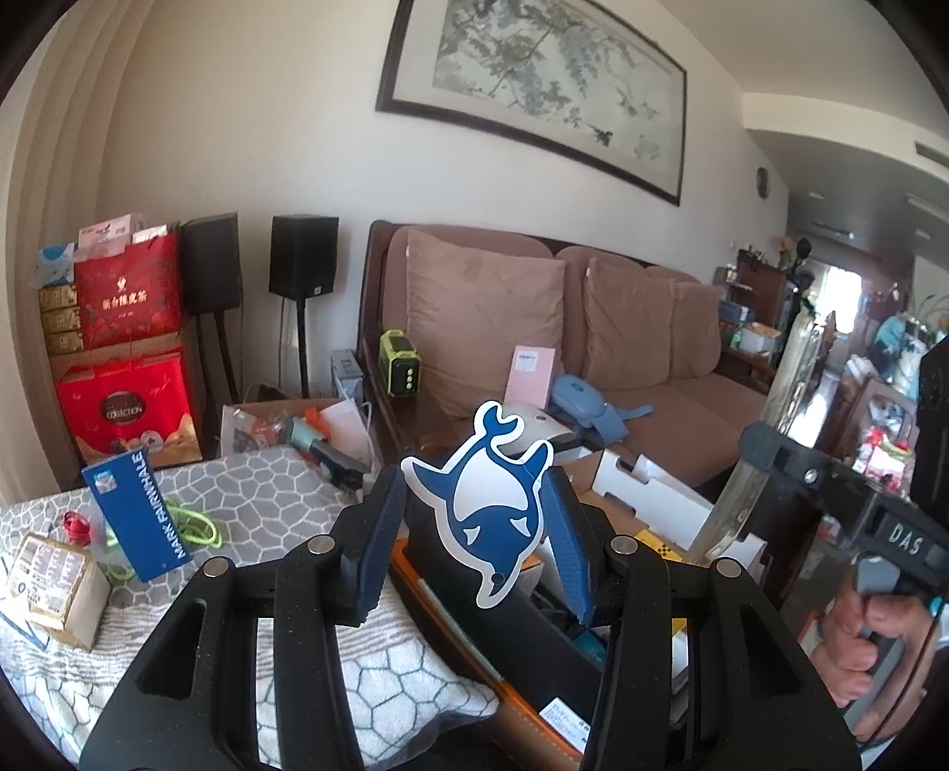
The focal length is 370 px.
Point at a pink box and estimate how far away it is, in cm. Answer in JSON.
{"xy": [532, 368], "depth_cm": 99.0}
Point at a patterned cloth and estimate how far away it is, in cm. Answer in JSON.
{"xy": [268, 502], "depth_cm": 36.7}
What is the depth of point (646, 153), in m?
1.451
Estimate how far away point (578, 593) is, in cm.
7.1
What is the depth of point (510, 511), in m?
0.127
